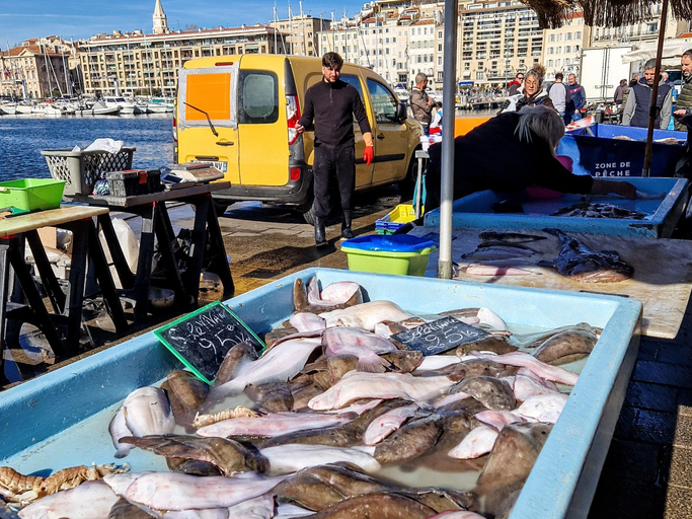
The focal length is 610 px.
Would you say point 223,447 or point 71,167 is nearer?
point 223,447

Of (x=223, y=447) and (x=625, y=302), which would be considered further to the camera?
(x=625, y=302)

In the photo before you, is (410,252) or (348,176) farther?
(348,176)

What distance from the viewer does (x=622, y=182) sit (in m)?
6.69

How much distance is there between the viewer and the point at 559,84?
42.4 feet

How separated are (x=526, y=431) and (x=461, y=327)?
101 cm

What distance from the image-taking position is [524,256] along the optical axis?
424 centimetres

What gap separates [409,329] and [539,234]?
2.02m

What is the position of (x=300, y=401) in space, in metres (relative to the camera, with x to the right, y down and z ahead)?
(-0.18, 0.56, 2.43)

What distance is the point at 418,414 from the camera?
2.21 meters

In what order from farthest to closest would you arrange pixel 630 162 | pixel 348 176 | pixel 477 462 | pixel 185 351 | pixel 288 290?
pixel 630 162 > pixel 348 176 > pixel 288 290 > pixel 185 351 > pixel 477 462

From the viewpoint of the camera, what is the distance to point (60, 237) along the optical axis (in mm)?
5789

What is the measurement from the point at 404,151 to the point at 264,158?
313 cm

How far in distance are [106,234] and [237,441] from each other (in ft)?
11.0

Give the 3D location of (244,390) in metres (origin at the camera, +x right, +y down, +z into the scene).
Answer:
(-0.41, 0.54, 2.53)

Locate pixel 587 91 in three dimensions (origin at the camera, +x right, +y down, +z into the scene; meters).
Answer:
(12.76, -8.88, 32.21)

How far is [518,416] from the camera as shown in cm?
219

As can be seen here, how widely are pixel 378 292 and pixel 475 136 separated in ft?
9.70

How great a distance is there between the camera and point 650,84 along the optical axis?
1178 centimetres

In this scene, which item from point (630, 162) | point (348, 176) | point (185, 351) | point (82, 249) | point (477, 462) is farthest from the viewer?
point (630, 162)

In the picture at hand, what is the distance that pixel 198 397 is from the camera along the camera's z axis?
95.8 inches

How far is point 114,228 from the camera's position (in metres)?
5.61

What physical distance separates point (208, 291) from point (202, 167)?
4.01 feet
